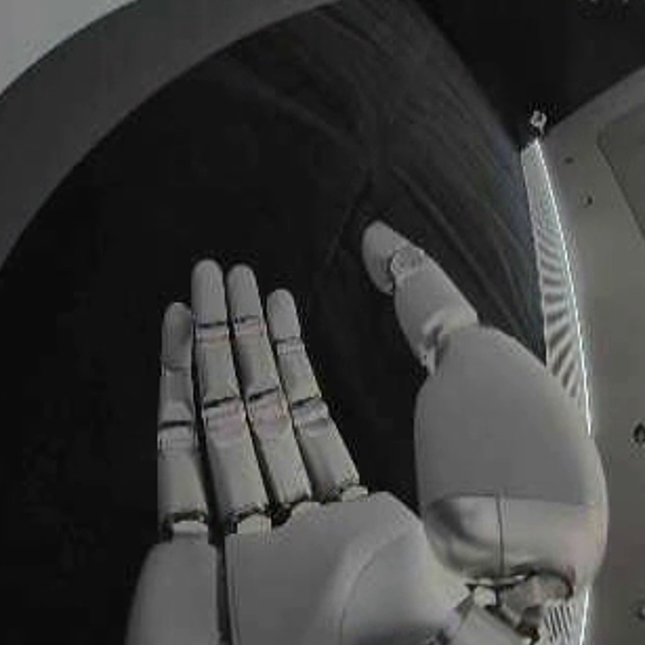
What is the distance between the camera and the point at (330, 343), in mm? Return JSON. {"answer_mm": 604}
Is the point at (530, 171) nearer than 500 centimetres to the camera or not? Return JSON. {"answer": true}
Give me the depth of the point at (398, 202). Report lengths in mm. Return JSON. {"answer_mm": 867}
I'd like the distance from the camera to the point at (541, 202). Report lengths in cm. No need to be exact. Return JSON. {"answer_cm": 172}
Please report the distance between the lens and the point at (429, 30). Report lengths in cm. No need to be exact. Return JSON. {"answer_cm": 175}
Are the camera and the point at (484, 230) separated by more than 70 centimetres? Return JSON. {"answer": true}
